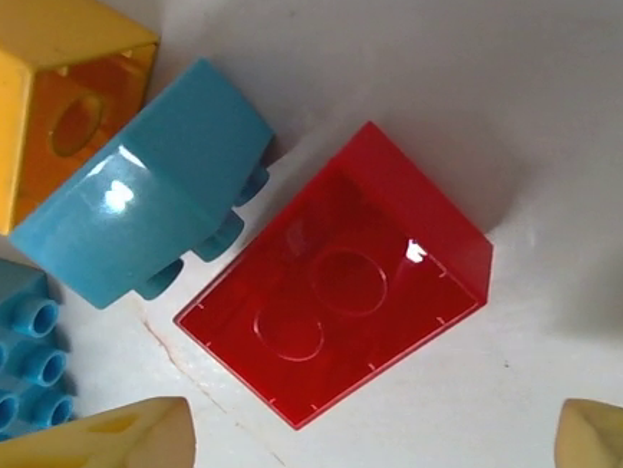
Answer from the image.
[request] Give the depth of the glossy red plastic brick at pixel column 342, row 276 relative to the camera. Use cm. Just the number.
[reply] 9.5
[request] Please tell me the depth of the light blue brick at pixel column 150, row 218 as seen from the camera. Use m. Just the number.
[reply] 0.086
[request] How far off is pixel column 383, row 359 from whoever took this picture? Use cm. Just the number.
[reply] 9.5
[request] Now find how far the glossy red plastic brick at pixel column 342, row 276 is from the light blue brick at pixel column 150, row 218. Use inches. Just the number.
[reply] 1.2
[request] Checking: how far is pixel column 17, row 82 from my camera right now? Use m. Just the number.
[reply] 0.082
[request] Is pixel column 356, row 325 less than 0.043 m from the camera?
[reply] no
